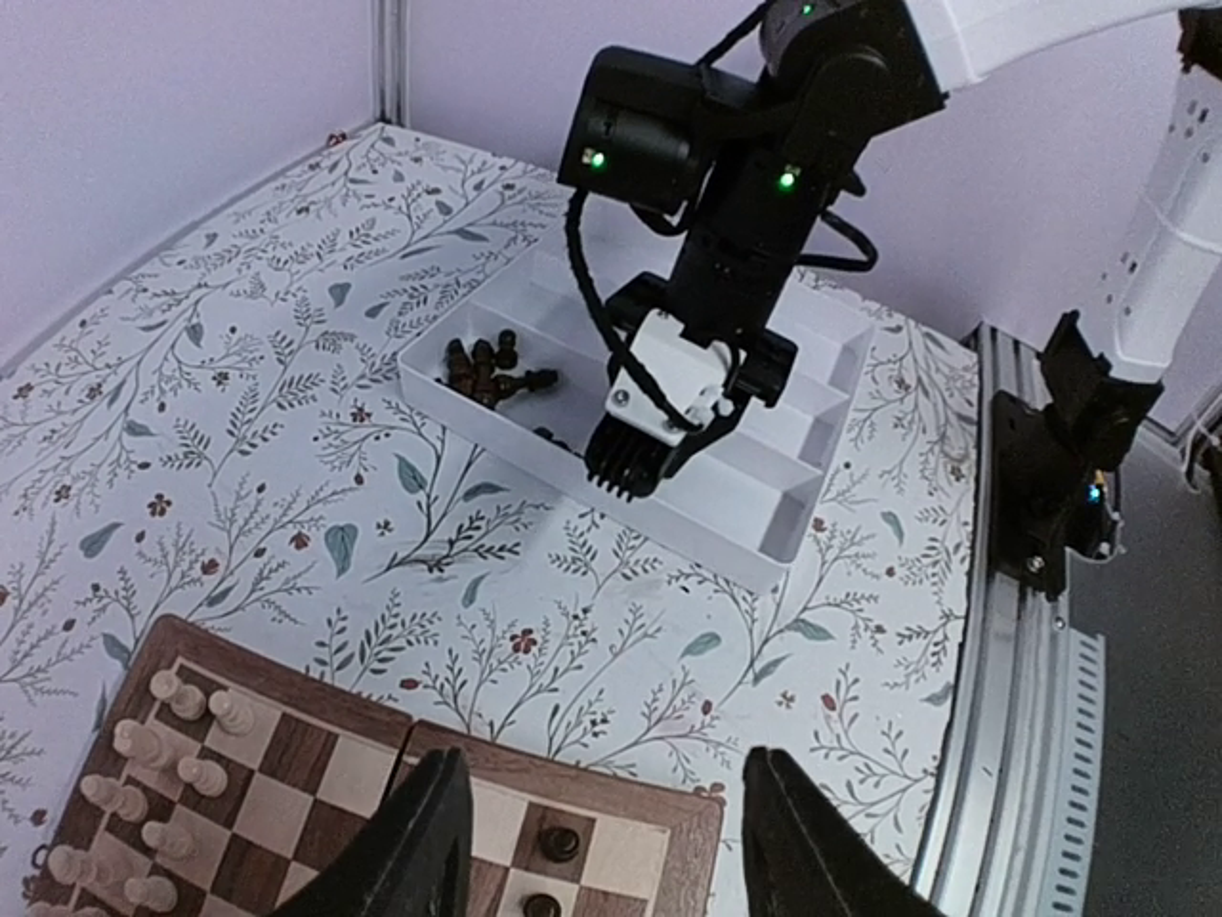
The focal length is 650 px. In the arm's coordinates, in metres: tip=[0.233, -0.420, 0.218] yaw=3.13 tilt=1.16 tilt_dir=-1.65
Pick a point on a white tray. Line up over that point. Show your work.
White tray: pixel (736, 511)
Spot straight below the gripper: (534, 859)
Offset right in the picture ~ 0.113 m
Offset up in the picture ~ 0.204 m
Picture right, in the arm's axes = (cos(yaw), sin(yaw)) = (cos(3.13), sin(3.13)) = (-1.000, 0.012)
Picture up, in the arm's axes = (-sin(yaw), cos(yaw)) = (-0.012, -1.000)
Move = offset right * picture right + offset up * picture up = 0.113 * (-1.000, 0.012) + 0.204 * (-0.012, -1.000) = (-0.115, -0.203) m
Goal = tip + move = (0.233, -0.420) + (-0.115, -0.203) = (0.118, -0.623) m
Length of the move = sqrt((-0.115)**2 + (-0.203)**2) = 0.233 m
Lined up already (within 0.02 m)? 0.233 >= 0.02, so no
